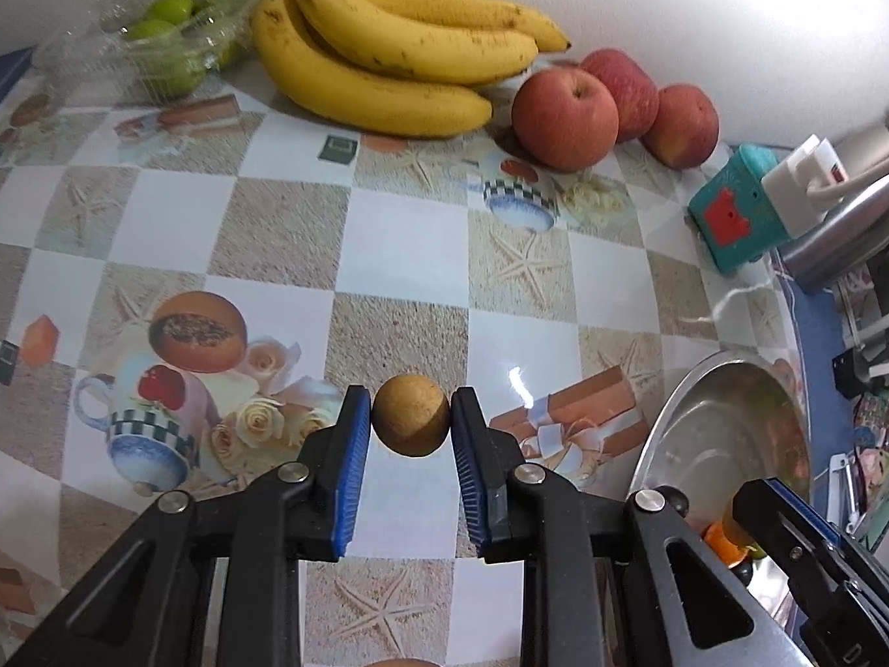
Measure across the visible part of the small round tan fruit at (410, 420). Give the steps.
Physical span: about 2.6 cm
Edges: (410, 374), (410, 457)
Span in the image = 457 - 374 = 83 px
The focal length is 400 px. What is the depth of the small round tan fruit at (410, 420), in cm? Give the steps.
Depth = focal length * physical span / span in the image = 400 * 2.6 / 83 = 12.5 cm
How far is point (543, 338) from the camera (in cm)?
20.4
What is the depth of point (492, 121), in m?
0.271
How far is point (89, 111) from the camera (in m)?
0.216
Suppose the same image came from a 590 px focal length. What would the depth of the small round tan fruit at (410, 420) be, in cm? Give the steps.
Depth = focal length * physical span / span in the image = 590 * 2.6 / 83 = 18.5 cm
